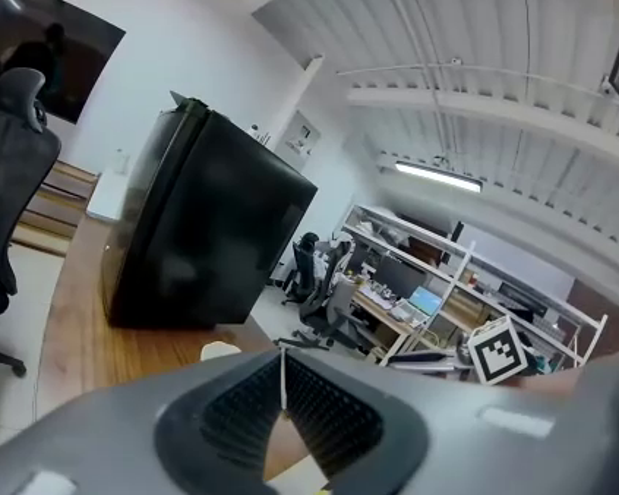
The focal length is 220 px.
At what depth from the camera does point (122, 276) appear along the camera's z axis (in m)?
0.318

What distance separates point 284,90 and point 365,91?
37.85 inches

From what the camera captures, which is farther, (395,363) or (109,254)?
(109,254)

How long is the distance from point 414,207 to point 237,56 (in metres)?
3.899

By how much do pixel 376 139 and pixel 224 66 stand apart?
2.550 metres

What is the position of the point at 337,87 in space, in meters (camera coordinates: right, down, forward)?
(0.371, -1.871, 2.265)

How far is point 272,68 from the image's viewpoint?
182.7 cm

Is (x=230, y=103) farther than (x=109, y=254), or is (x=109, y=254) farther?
(x=230, y=103)

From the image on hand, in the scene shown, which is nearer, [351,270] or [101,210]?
[101,210]

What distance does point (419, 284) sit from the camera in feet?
8.070

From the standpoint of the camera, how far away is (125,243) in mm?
321

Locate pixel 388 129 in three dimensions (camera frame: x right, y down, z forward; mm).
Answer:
(1147, -1649, 2867)

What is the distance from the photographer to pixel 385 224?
397.5 centimetres

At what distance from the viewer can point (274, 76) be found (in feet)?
6.168

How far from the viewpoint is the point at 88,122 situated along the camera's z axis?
1018mm

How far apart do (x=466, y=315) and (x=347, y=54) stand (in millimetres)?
3222

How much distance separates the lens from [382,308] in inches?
86.12

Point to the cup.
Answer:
(220, 350)
